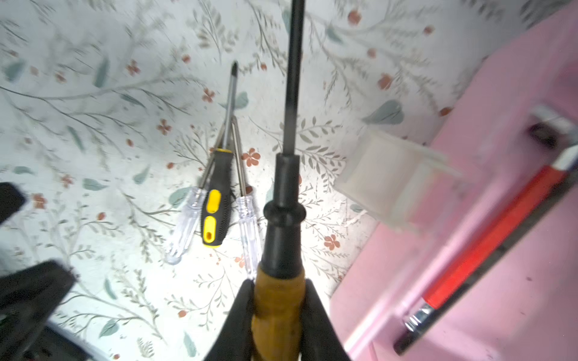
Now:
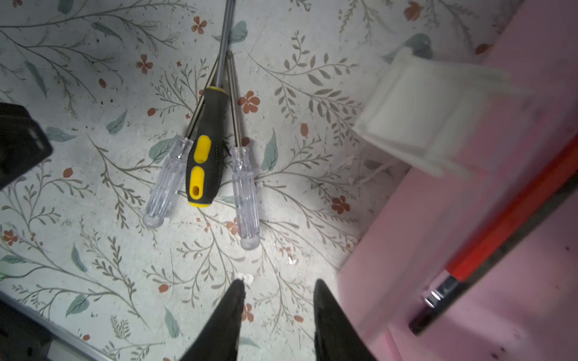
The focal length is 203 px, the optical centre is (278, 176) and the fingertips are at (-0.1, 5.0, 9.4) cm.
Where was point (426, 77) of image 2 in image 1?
[386, 152]
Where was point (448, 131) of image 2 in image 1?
[404, 196]
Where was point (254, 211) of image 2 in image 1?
[257, 248]
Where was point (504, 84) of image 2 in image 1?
[443, 165]
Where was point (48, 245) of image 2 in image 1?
[84, 277]
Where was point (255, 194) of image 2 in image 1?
[258, 233]
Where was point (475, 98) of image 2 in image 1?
[424, 172]
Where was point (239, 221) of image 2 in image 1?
[245, 257]
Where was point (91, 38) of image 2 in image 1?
[120, 107]
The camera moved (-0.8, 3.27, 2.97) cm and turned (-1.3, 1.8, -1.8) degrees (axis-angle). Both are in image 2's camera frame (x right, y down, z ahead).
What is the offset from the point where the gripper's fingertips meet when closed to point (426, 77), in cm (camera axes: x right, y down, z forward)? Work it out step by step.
In image 1: (386, 152)
Lens distortion: small
Corrected for the turn = (386, 152) rotated by (1.3, -1.8, 1.8) degrees = (379, 151)
Shift in y = 151 - 77 = 74 px
Pixels from centre = 151 - 176 = -25 px
Depth = (focal length × move down - pixels from centre × move ahead) / shift = (203 × 3.27 - (-25) × 2.97) / 74 = (663.81 - (-74.25)) / 74 = 738.06 / 74 = 10.0 cm
Right of the camera ≈ 7.3 cm
Down from the camera ≈ -4.6 cm
From the fingertips = (right, down, depth) - fingertips = (7.3, -4.6, 10.0) - (-0.1, 5.0, 9.4) = (7.4, -9.6, 0.6) cm
Is that point where the fingertips would close? no
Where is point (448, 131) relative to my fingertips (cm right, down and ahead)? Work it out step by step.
In image 1: (404, 196)
Lens distortion: small
Corrected for the turn = (404, 196) rotated by (1.3, -1.8, 1.8) degrees = (394, 195)
Shift in y = 195 - 131 = 64 px
Pixels from centre = 195 - 176 = 19 px
Depth = (focal length × move down - pixels from centre × move ahead) / shift = (203 × 3.27 - 19 × 2.97) / 64 = (663.81 - 56.43) / 64 = 607.38 / 64 = 9.5 cm
Right of the camera ≈ 8.0 cm
Down from the camera ≈ -1.9 cm
From the fingertips = (right, down, depth) - fingertips = (8.0, -1.9, 9.5) - (-0.1, 5.0, 9.4) = (8.1, -6.9, 0.1) cm
Is that point where the fingertips would close? no
